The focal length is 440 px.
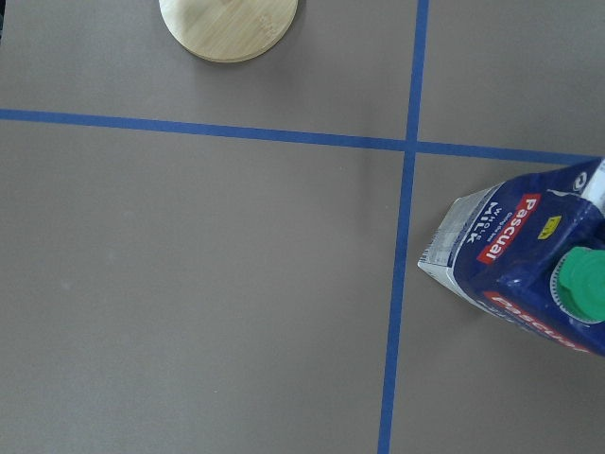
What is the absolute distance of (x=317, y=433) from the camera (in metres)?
0.385

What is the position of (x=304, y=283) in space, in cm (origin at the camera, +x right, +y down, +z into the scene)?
(0.2, 4.8, 39.1)

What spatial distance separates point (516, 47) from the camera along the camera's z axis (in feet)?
1.266

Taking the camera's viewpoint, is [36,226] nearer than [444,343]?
No

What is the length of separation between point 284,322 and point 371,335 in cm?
7.8

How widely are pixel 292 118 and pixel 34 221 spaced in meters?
0.258

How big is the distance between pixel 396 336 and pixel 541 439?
149mm

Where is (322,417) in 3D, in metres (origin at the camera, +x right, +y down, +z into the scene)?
(0.017, 0.165, 0.385)

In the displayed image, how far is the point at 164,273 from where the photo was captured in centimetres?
39.9

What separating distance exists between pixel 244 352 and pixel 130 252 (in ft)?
0.452

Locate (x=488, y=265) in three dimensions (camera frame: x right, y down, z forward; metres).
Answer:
(0.100, 0.019, 0.236)

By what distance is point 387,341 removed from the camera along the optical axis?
384 mm

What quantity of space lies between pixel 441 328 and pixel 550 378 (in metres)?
0.100

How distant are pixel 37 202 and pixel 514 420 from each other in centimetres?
47.0

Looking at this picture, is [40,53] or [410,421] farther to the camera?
[40,53]

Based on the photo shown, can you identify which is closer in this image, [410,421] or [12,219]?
[410,421]

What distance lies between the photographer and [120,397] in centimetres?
39.8

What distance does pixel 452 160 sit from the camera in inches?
15.21

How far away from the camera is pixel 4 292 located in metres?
0.408

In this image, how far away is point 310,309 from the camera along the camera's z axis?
0.390 metres

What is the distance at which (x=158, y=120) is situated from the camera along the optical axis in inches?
15.94
